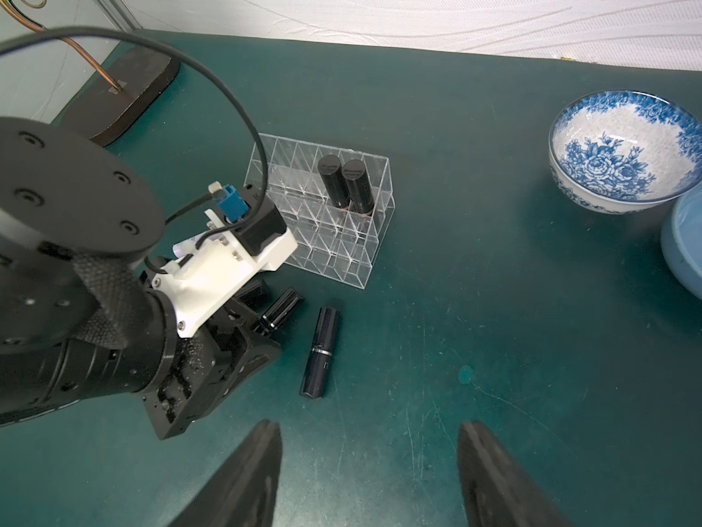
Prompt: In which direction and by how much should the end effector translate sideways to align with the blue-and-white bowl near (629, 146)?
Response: 0.259 meters to the right.

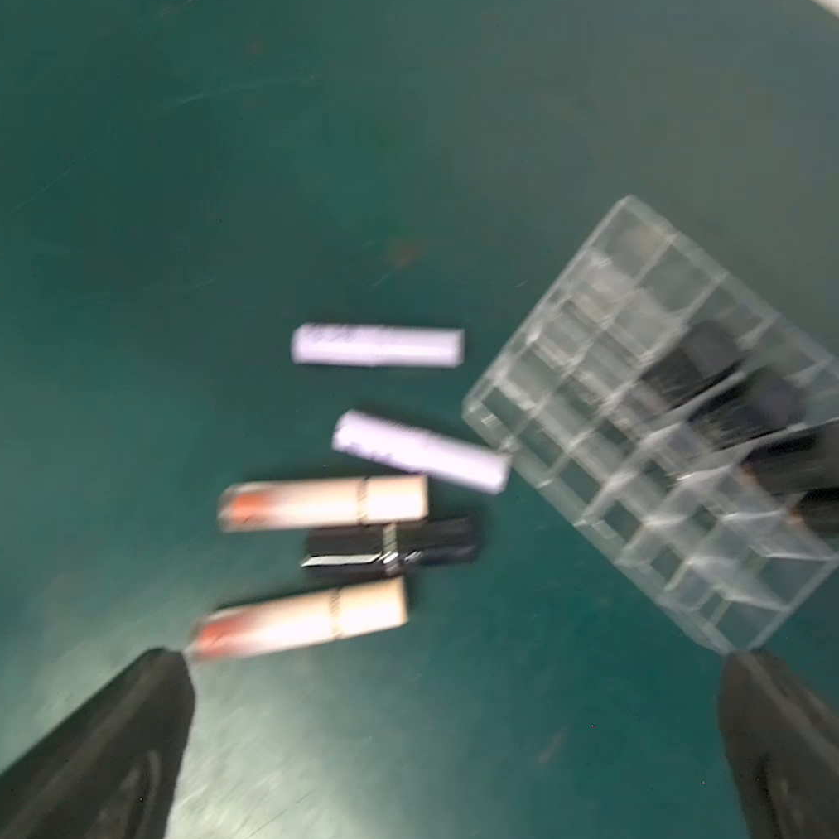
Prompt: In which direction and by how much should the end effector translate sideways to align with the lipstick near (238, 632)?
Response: 0.093 meters to the left.

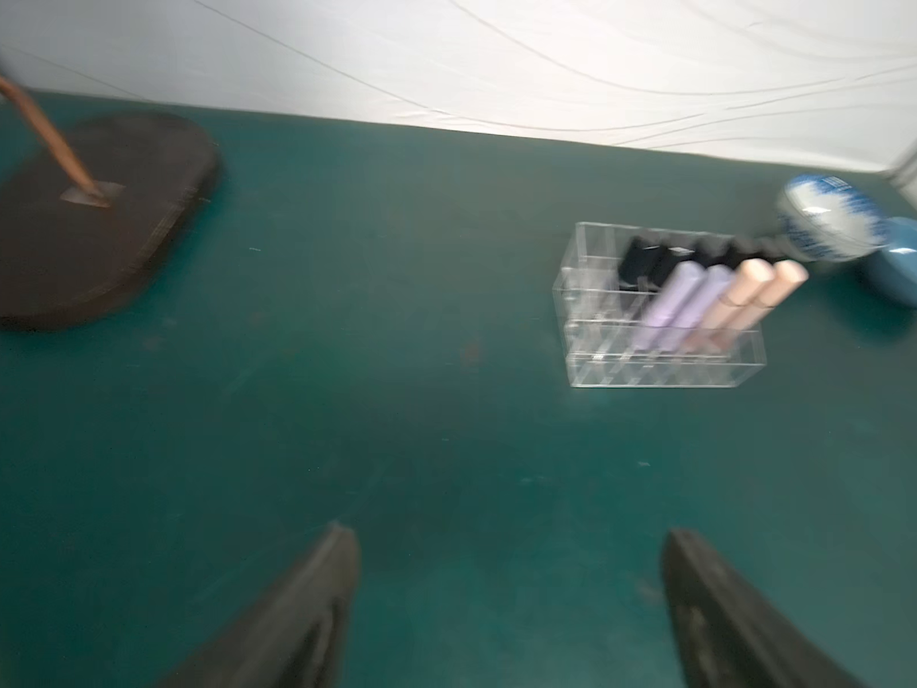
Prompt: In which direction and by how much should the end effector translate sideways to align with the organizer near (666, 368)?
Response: 0.133 meters to the right.

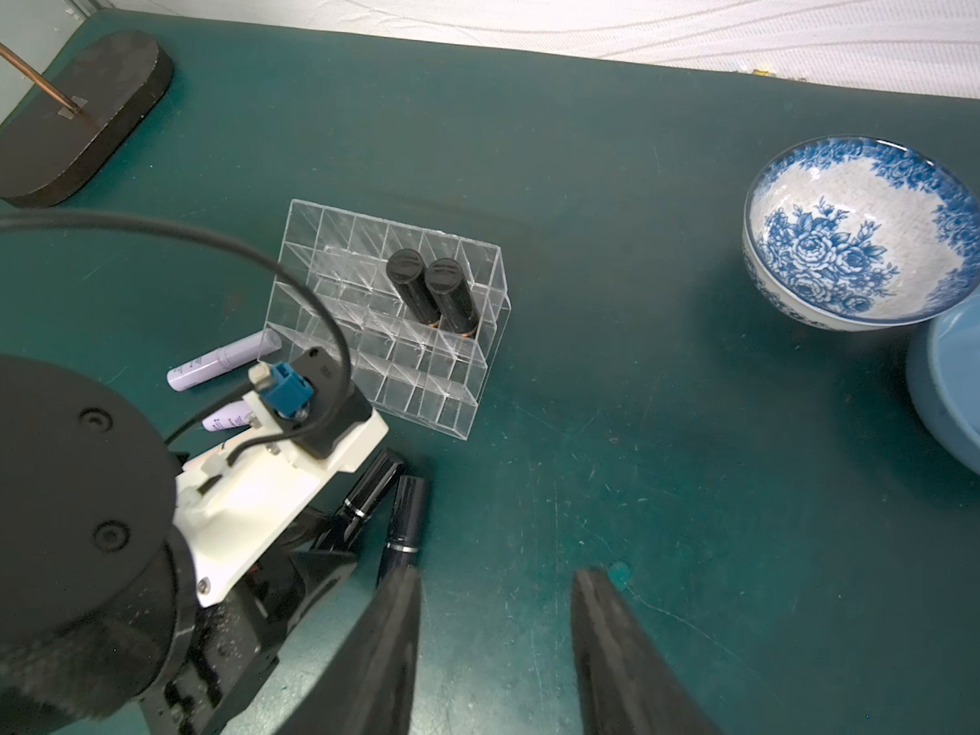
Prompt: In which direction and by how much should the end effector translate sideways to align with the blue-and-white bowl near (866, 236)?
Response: 0.245 meters to the right.

